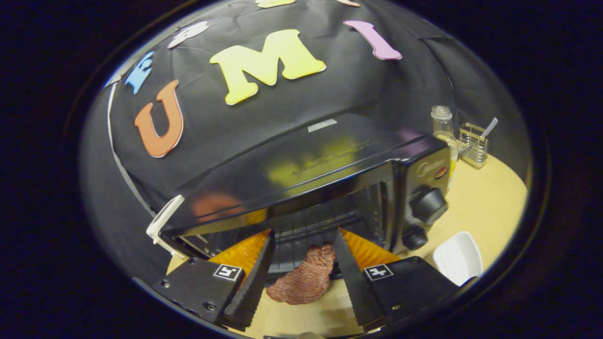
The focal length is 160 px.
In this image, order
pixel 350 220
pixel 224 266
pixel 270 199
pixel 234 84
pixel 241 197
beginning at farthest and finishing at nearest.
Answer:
1. pixel 234 84
2. pixel 350 220
3. pixel 241 197
4. pixel 270 199
5. pixel 224 266

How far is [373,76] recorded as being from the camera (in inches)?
15.30

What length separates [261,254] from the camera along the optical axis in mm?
98

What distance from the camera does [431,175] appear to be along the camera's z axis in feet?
0.284

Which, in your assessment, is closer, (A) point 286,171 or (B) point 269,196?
(B) point 269,196

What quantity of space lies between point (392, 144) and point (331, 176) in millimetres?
63

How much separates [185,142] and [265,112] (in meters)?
0.326

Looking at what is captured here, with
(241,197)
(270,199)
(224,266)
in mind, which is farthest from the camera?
(241,197)

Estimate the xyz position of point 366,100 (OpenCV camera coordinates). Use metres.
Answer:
(0.218, -0.283, 0.426)

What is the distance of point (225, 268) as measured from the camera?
64 mm

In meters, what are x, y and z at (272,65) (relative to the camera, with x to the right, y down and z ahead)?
(-0.100, -0.402, 0.366)

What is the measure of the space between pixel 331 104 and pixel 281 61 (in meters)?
0.244

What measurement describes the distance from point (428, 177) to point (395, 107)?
20.34 inches

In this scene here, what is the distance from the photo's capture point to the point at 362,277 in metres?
0.063

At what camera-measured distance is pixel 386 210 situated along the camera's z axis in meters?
0.127

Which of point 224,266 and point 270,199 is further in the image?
point 270,199

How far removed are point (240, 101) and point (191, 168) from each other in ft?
1.098

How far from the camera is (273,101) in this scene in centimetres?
41.8

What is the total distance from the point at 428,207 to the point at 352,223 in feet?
0.528

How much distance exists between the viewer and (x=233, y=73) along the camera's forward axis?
1.177ft

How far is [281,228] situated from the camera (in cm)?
27.0

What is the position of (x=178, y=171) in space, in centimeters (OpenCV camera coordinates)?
(-49.9, -0.9, 45.8)
